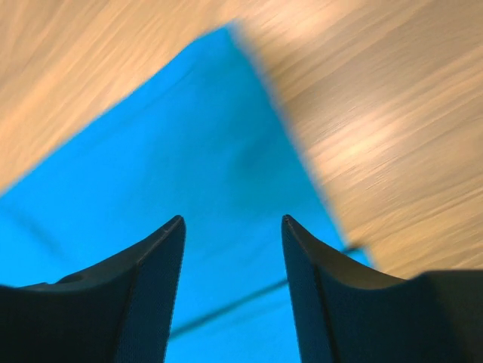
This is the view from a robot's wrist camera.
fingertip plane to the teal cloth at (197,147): 5.7 cm
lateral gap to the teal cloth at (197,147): left 2.3 cm
